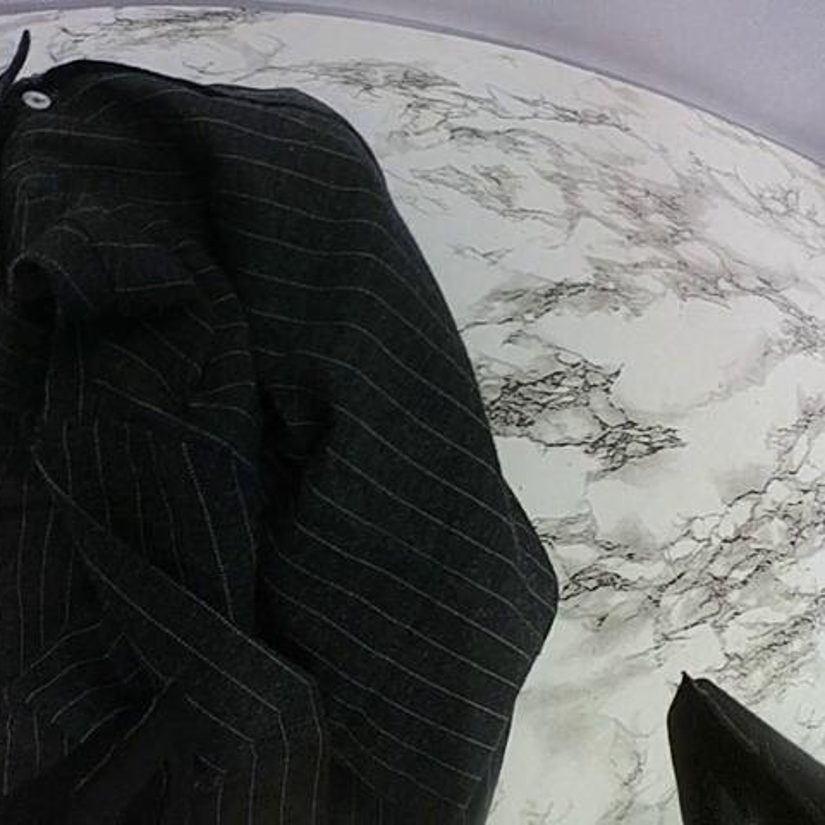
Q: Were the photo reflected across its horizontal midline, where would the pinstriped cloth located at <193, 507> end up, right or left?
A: left
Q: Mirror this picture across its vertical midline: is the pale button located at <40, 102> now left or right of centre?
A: right
